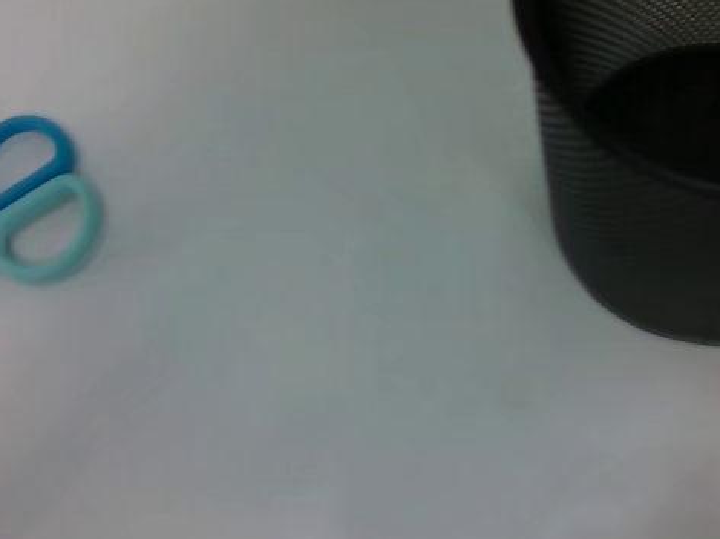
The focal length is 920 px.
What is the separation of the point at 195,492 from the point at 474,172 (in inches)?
4.37

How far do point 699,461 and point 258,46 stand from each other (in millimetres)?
170

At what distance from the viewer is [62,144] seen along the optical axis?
27.7 cm

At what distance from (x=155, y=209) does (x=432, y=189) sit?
81mm

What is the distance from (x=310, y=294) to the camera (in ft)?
0.826

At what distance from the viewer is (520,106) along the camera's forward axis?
25.4 centimetres

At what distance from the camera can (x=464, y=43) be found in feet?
0.867

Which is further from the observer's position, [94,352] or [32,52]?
[32,52]

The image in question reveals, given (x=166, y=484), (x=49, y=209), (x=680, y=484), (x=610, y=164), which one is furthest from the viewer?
(x=49, y=209)

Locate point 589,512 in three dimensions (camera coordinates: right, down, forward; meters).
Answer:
(0.054, 0.057, 0.217)

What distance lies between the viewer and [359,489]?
23.2cm

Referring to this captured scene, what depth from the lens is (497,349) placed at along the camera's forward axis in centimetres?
23.4

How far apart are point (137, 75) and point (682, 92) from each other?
16.1cm

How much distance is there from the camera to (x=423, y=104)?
26.2 centimetres

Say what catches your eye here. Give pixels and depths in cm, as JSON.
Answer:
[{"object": "pen holder", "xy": [710, 135], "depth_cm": 23.3}]

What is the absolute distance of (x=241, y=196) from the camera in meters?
0.266

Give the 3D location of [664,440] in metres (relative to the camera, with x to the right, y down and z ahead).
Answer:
(0.072, 0.040, 0.218)

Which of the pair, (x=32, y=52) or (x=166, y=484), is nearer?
(x=166, y=484)
